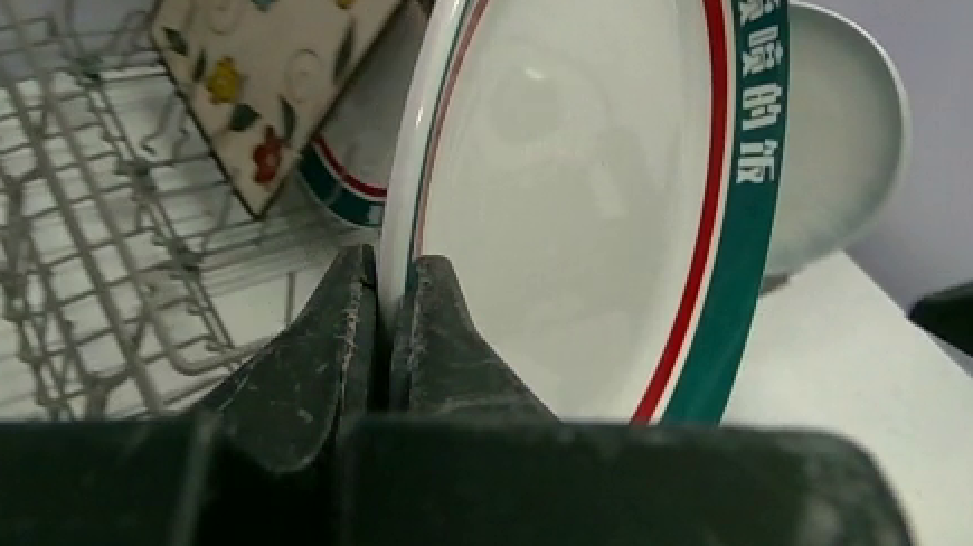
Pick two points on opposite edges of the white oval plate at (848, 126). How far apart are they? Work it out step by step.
True span ≈ 13.9 cm
Opposite edges: (833, 250), (855, 25)
Apparent span = √((855 - 833)² + (250 - 25)²) = 226 px
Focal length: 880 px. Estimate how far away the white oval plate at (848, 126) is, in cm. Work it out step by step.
Distance = focal length × true span / apparent span = 880 × 13.9 / 226 = 54.1 cm
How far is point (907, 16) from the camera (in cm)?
85.9
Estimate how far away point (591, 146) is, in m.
0.220
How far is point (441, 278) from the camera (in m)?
0.127
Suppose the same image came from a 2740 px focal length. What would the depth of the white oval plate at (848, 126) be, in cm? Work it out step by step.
Distance = focal length × true span / apparent span = 2740 × 13.9 / 226 = 168.5 cm
